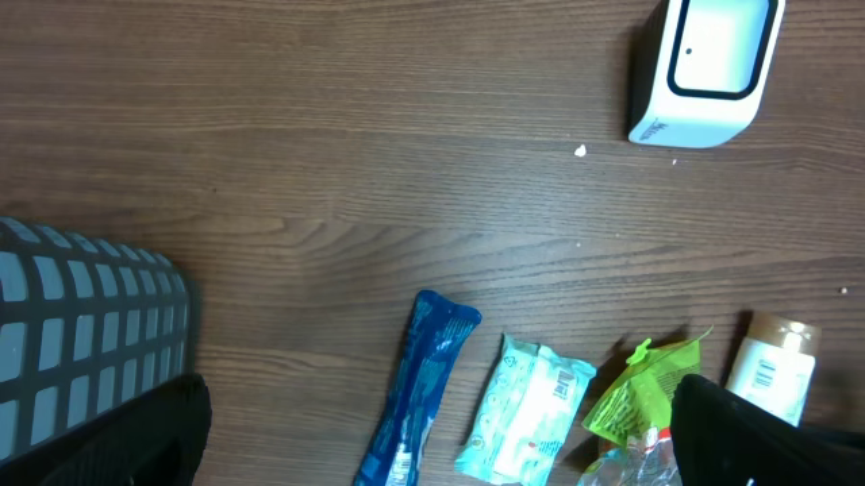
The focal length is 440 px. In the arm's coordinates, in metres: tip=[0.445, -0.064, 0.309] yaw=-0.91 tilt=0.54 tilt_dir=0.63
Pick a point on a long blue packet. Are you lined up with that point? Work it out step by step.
Long blue packet: pixel (446, 321)
Where the gripper would land: (428, 311)
Error right in the picture ~ 0.015 m
Error up in the picture ~ -0.008 m
Picture right, in the arm's axes = (cos(yaw), sin(yaw)) = (cos(-0.91), sin(-0.91)) = (0.614, -0.790)
Picture up, in the arm's axes = (-sin(yaw), cos(yaw)) = (0.790, 0.614)
Move = error right * picture right + error up * picture up = 0.015 * (0.614, -0.790) + (-0.008) * (0.790, 0.614) = (0.003, -0.017) m
Goal = tip + move = (0.445, -0.064) + (0.003, -0.017) = (0.448, -0.081) m
Length of the move = sqrt(0.003**2 + (-0.017)**2) = 0.017 m
Lined up (within 0.02 m)? 0.017 < 0.02, so yes
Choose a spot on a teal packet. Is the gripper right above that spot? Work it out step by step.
Teal packet: pixel (538, 382)
Where the gripper would land: (428, 311)
Error right in the picture ~ 0.094 m
Error up in the picture ~ -0.059 m
Picture right, in the arm's axes = (cos(yaw), sin(yaw)) = (cos(-0.91), sin(-0.91)) = (0.614, -0.790)
Picture up, in the arm's axes = (-sin(yaw), cos(yaw)) = (0.790, 0.614)
Move = error right * picture right + error up * picture up = 0.094 * (0.614, -0.790) + (-0.059) * (0.790, 0.614) = (0.011, -0.110) m
Goal = tip + move = (0.445, -0.064) + (0.011, -0.110) = (0.456, -0.174) m
Length of the move = sqrt(0.011**2 + (-0.110)**2) = 0.111 m
Lined up (within 0.02 m)? 0.111 >= 0.02, so no
